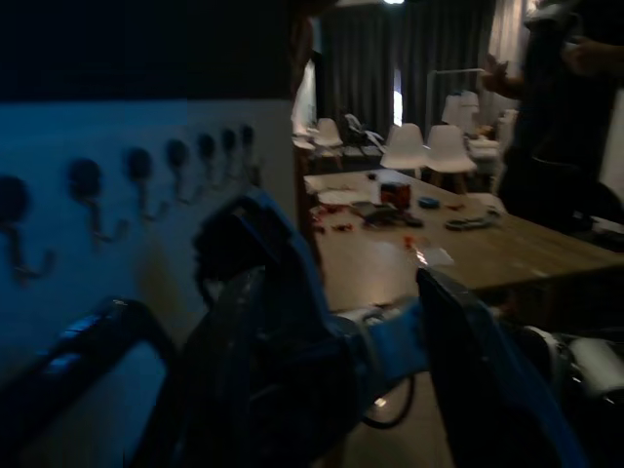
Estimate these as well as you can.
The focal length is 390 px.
Query: Compare the depth of the point at (x=401, y=369) and the point at (x=424, y=220); which is closer to the camera? Reply in plain English.
Result: Between the point at (x=401, y=369) and the point at (x=424, y=220), the one more in the foreground is the point at (x=401, y=369).
Query: please estimate depth for the point at (x=20, y=214)
Reply in plain English.
Result: In camera coordinates, the point at (x=20, y=214) has a depth of 16.4 cm.
Query: dist the point at (x=20, y=214) to the point at (x=354, y=214)? Reply in plain English.
Result: The distance of the point at (x=20, y=214) from the point at (x=354, y=214) is about 93.1 cm.
